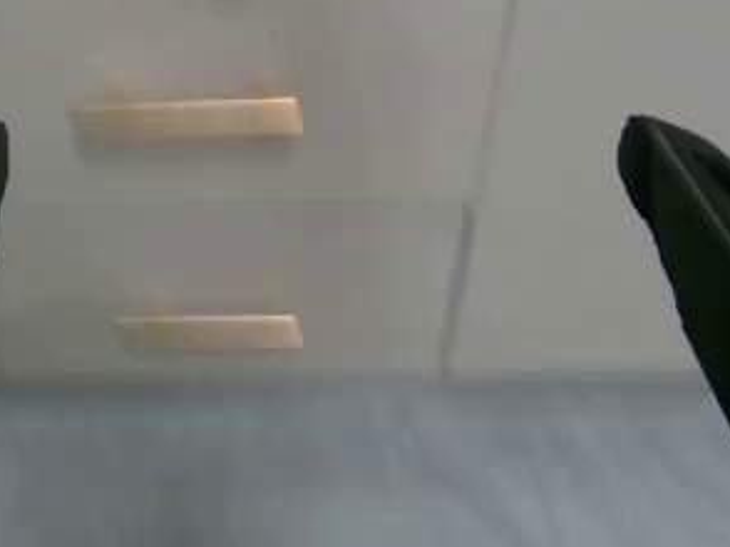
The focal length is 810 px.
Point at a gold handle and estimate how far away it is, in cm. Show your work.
Pixel: (266, 118)
Endpoints: (76, 123), (301, 117)
Apparent size = √((301 - 76)² + (123 - 117)²) = 225 px
True size ≈ 14.2 cm
Depth = focal length × true size / apparent size = 810 × 14.2 / 225 = 51.1 cm
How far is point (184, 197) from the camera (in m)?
0.550
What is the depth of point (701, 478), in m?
0.725
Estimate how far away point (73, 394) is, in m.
0.790
